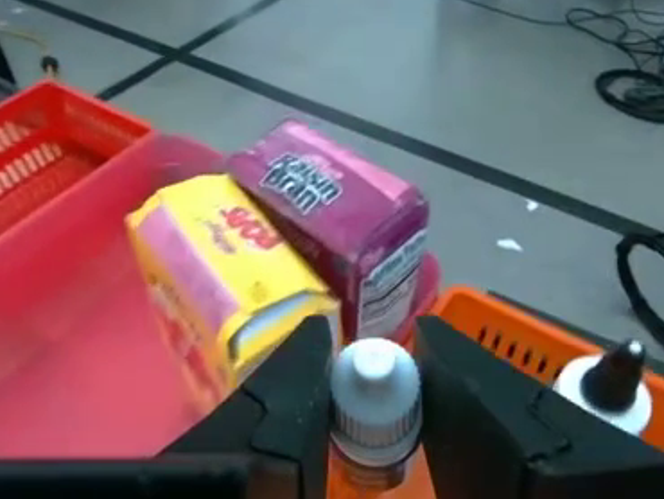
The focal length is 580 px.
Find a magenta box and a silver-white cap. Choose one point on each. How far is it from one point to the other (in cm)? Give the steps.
Magenta box: pixel (336, 210), depth ≈ 19.7 cm
Silver-white cap: pixel (374, 399), depth ≈ 9.1 cm
Offset across the image ≈ 3.5 cm
Depth offset = 19.7 - 9.1 = 10.6 cm
Distance = √(offset across the image² + depth offset²) = √(3.5² + 10.6²) = 11.2 cm
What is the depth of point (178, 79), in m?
2.12
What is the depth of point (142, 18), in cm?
246.4
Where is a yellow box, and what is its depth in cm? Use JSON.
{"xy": [216, 273], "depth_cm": 17.4}
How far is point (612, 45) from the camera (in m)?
2.17
